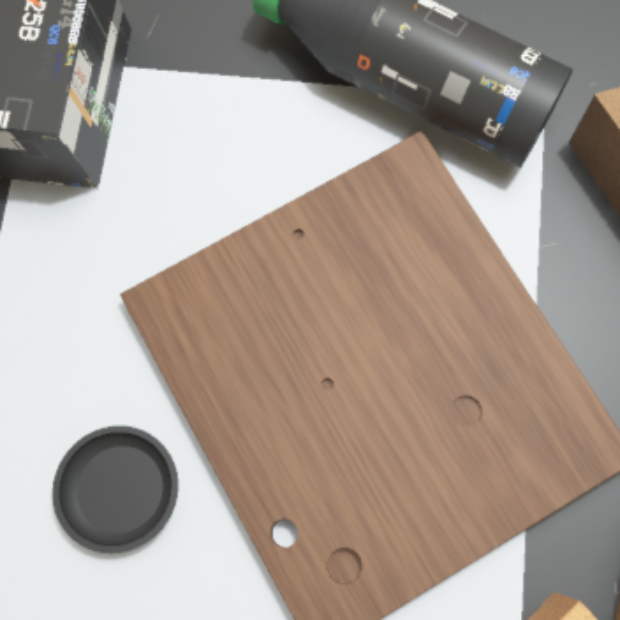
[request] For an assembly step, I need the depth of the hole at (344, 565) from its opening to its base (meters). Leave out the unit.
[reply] 0.006
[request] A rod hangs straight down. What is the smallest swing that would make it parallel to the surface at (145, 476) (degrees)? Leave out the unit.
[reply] 90
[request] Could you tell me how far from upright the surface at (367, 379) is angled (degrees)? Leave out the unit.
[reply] 90
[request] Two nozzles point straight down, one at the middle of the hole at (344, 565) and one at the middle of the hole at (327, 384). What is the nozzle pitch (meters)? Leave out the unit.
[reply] 0.079
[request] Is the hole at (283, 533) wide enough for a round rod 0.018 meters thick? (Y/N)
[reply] N
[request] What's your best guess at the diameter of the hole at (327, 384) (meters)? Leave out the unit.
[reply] 0.006
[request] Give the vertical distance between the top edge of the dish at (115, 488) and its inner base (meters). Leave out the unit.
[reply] 0.007
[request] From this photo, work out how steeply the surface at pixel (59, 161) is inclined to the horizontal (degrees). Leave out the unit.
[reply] 90
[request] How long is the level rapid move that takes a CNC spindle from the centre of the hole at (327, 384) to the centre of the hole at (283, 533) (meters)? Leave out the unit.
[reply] 0.067
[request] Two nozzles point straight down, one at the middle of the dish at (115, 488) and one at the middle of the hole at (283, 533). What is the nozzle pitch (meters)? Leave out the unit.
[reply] 0.077
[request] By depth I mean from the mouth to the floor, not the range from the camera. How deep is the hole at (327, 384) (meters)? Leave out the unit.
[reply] 0.004
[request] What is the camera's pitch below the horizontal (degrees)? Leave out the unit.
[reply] 75
